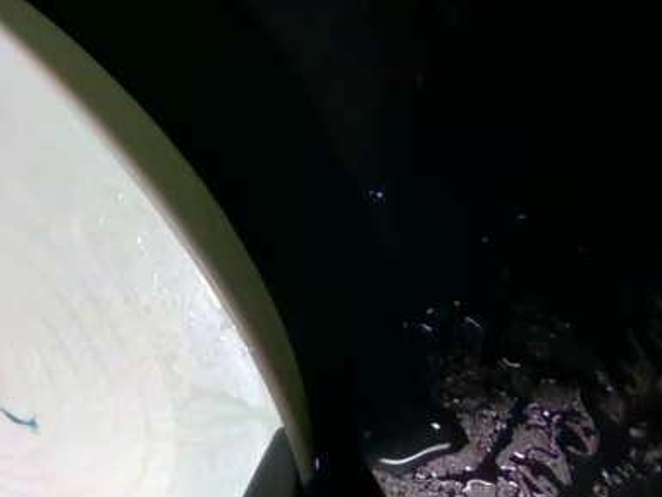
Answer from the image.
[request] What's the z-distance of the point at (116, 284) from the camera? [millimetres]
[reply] 103 millimetres from the camera.
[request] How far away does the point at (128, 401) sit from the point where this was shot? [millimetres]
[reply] 117 millimetres.
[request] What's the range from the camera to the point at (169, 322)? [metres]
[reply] Looks like 0.103 metres.
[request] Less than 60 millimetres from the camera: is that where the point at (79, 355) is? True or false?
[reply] False.
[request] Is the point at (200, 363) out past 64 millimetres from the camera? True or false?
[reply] True.
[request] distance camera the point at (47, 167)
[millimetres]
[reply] I'd estimate 94 millimetres.
